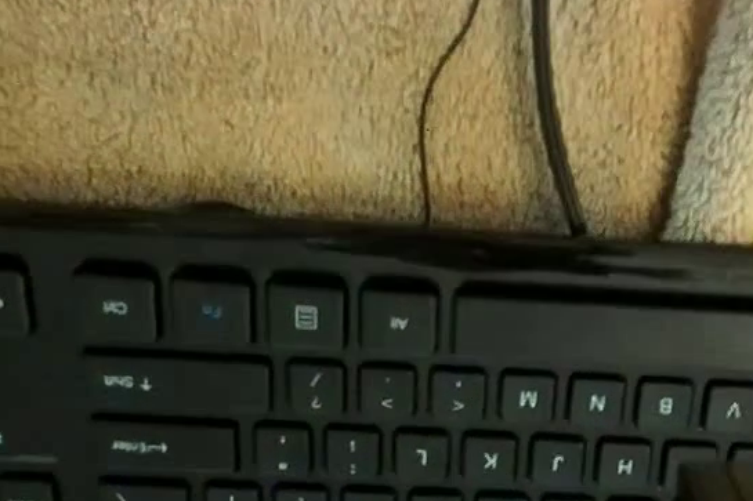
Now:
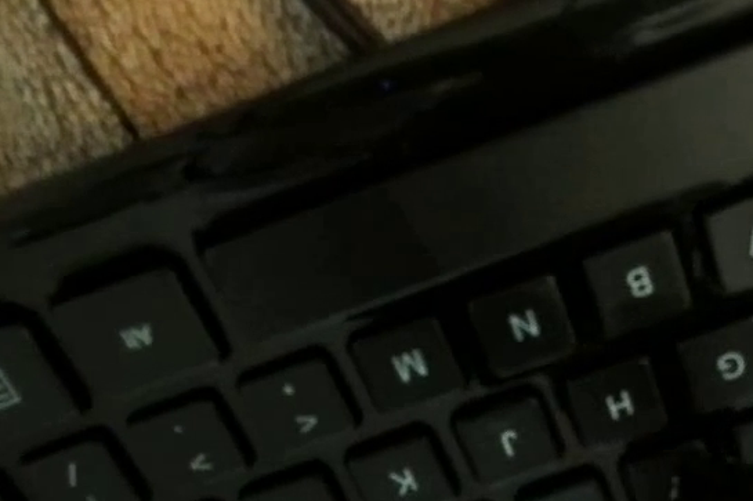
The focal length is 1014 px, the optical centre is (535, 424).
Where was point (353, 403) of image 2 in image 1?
[485, 406]
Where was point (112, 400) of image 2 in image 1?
[361, 349]
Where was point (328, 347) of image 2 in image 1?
[488, 371]
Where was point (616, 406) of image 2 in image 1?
[623, 467]
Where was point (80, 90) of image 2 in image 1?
[412, 181]
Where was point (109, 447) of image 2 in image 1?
[343, 374]
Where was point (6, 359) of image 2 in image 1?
[322, 304]
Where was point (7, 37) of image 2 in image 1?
[391, 141]
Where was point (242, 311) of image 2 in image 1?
[458, 333]
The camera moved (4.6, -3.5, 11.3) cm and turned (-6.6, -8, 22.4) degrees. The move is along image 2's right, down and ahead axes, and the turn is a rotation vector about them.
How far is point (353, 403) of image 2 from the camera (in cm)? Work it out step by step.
In image 1: (485, 406)
Lens distortion: small
With the camera's turn undone = (485, 406) rotated by (6.6, 8, -22.4) degrees = (598, 284)
Parallax in x = 598 - 353 = 245 px
Pixels from centre = 598 - 535 = 63 px
Depth = (focal length · move right - pixels from centre · move ahead) / parallax = (1014 · 4.6 - 63 · 11.3) / 245 = (4664.4 - 711.9) / 245 = 3952.5 / 245 = 16.1 cm
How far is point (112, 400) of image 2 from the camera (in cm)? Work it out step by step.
In image 1: (361, 349)
Lens distortion: small
With the camera's turn undone = (361, 349) rotated by (6.6, 8, -22.4) degrees = (462, 280)
Parallax in x = 462 - 112 = 350 px
Pixels from centre = 462 - 535 = -73 px
Depth = (focal length · move right - pixels from centre · move ahead) / parallax = (1014 · 4.6 - (-73) · 11.3) / 350 = (4664.4 - (-824.9)) / 350 = 5489.3 / 350 = 15.7 cm
